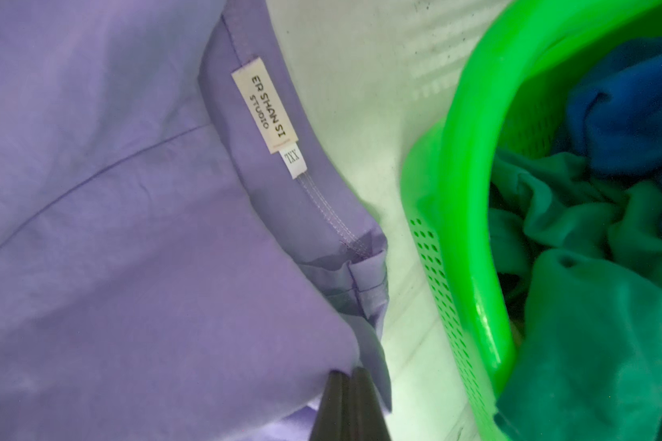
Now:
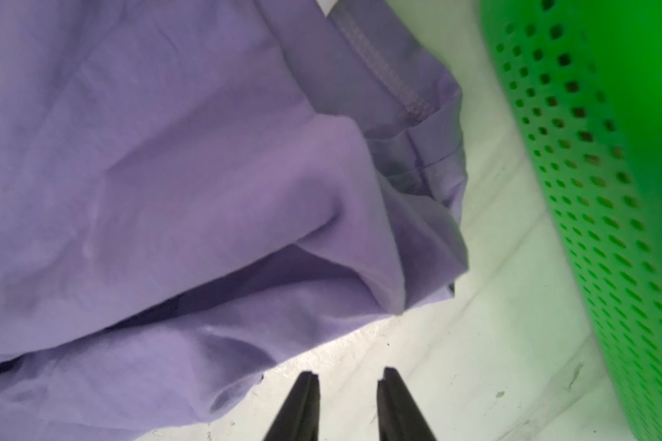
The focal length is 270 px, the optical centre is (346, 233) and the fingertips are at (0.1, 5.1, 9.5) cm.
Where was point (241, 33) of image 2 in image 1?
[214, 184]
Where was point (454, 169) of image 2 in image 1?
[380, 295]
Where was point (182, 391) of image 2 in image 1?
out of view
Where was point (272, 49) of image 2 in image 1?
[243, 197]
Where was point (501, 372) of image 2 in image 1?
out of view
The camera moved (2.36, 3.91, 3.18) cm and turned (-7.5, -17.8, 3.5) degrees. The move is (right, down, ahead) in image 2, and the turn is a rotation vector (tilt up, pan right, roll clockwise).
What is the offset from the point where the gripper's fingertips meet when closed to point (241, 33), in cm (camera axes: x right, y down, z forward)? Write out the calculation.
Same point in image 1: (214, 184)
Lens distortion: small
With the camera's turn undone = (214, 184) rotated by (7.5, 17.8, -3.5) degrees = (301, 158)
Parallax in y = 158 - 33 = 125 px
Pixels from centre = 158 - 233 = -75 px
Depth = (focal length × move down - pixels from centre × move ahead) / parallax = (270 × 3.91 - (-75) × 3.18) / 125 = (1055.7 - (-238.5)) / 125 = 1294.2 / 125 = 10.4 cm
Right of the camera ≈ -4.1 cm
Down from the camera ≈ -7.2 cm
Offset = (right, down, depth) - fingertips = (-4.1, -7.2, 10.4) - (0.1, 5.1, 9.5) = (-4.2, -12.3, 0.9) cm
Between the fingers? no
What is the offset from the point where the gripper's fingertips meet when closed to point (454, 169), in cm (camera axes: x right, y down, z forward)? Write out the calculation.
Same point in image 1: (380, 295)
Lens distortion: small, but non-square pixels can throw off triangulation
Estimated depth ≈ 13.0 cm
Right of the camera ≈ 5.2 cm
Down from the camera ≈ -2.9 cm
Offset = (right, down, depth) - fingertips = (5.2, -2.9, 13.0) - (0.1, 5.1, 9.5) = (5.1, -8.0, 3.5) cm
Between the fingers? no
